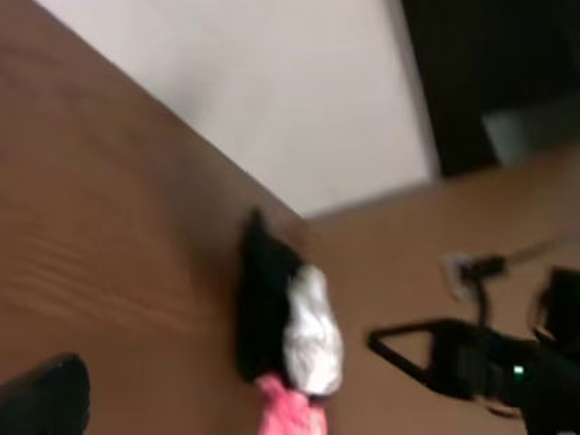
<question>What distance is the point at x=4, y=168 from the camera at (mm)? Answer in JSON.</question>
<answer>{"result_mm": 417}</answer>
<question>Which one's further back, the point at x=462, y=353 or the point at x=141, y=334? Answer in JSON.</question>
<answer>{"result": "point at x=141, y=334"}</answer>
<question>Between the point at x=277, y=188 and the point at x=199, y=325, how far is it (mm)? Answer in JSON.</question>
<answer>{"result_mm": 476}</answer>
